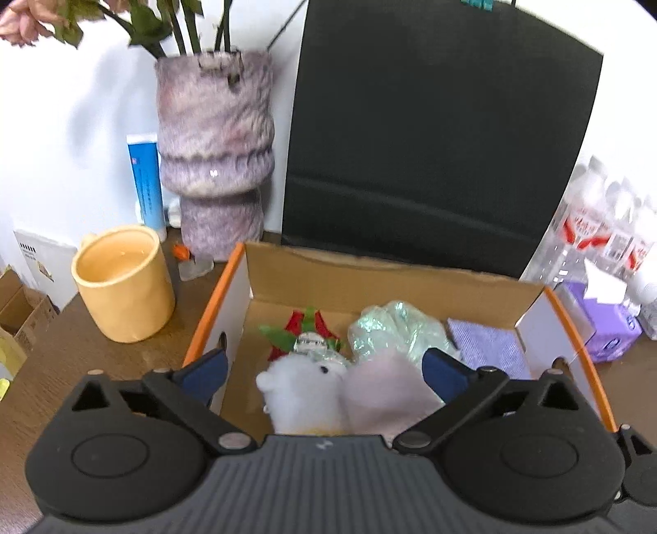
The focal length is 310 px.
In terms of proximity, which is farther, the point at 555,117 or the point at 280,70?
the point at 280,70

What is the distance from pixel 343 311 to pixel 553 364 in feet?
0.759

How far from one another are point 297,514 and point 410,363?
17.3 cm

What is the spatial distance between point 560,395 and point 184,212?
0.366 m

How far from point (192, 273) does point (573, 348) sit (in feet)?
1.353

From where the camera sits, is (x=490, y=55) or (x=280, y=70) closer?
(x=490, y=55)

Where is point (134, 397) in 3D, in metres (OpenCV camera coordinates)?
(-0.061, 0.039, 0.079)

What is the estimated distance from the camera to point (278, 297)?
30.4cm

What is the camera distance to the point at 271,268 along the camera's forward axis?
281 mm

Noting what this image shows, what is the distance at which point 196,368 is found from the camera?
0.108 meters

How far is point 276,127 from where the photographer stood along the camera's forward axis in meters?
0.334

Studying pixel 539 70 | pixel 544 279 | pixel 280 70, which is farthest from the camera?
pixel 544 279

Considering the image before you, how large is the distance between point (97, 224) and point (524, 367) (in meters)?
0.763

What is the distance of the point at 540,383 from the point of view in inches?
3.03

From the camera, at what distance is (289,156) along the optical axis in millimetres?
249

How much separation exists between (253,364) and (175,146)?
21.5cm

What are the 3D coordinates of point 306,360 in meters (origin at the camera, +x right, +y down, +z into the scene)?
(-0.013, 0.057, 0.202)

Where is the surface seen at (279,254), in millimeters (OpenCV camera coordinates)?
(-41, -19, 270)

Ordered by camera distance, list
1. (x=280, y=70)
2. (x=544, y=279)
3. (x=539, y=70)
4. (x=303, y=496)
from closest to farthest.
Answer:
1. (x=303, y=496)
2. (x=539, y=70)
3. (x=280, y=70)
4. (x=544, y=279)

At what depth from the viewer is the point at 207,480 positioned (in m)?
0.045

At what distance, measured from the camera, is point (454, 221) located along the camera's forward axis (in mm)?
255

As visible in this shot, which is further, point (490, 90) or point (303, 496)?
point (490, 90)

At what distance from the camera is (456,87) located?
0.186m
